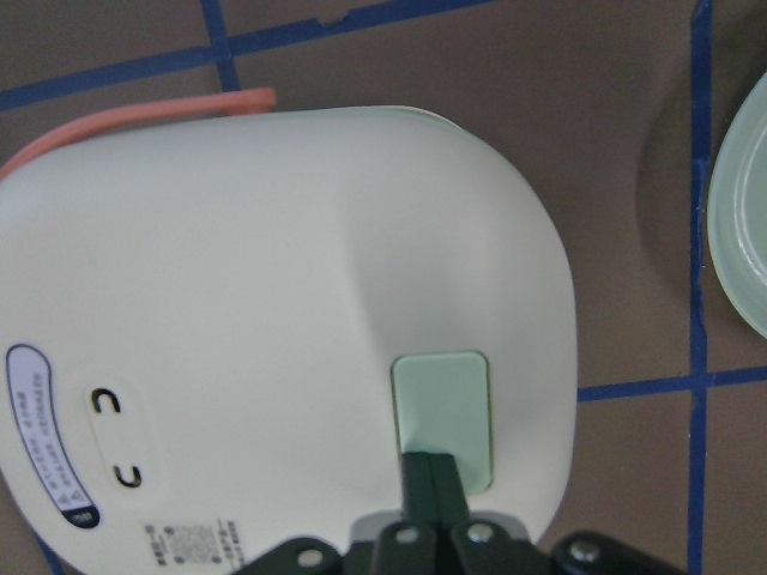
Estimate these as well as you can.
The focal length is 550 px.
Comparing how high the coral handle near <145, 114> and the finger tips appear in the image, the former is higher.
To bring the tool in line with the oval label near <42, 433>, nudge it left.
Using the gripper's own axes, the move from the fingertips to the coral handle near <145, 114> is 8.8 centimeters left, 11.2 centimeters up and 2.6 centimeters forward.
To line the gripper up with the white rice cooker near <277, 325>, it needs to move 4.0 centimeters left.
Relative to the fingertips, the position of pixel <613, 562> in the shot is lower.
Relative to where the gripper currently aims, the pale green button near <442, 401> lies 0.3 centimeters right and 2.9 centimeters up.
